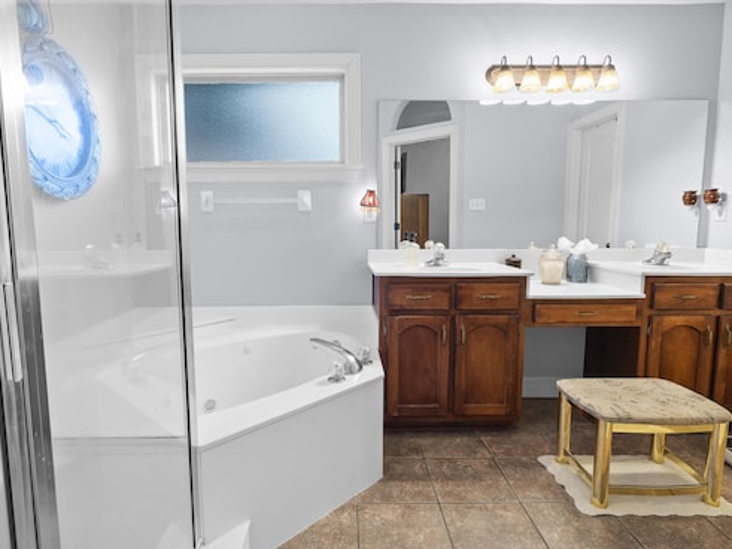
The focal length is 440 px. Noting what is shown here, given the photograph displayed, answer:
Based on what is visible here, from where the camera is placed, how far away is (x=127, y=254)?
1.03 meters

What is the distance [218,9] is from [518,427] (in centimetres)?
290

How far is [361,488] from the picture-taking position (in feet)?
6.27

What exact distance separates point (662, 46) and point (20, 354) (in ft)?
11.3

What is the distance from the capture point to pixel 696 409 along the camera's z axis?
68.9 inches

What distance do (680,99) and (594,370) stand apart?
5.73 ft

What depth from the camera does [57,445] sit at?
0.79 meters

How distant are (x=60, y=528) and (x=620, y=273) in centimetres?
266

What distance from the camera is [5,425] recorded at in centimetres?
62

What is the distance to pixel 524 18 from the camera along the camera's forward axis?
8.71 ft

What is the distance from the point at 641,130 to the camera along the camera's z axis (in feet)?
9.08

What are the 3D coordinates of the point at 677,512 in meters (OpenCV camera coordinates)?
(1.21, 0.93, 1.81)

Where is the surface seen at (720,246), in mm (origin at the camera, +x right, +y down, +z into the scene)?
(2137, -169, 2791)

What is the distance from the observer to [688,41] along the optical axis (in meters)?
2.74

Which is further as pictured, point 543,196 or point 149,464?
point 543,196

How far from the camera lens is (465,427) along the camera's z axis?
2469mm

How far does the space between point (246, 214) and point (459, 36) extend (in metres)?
1.65

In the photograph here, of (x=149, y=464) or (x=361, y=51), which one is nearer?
(x=149, y=464)

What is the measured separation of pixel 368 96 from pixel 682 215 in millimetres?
2068

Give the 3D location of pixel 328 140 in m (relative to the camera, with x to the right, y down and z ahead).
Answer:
(-0.23, -0.81, 2.67)
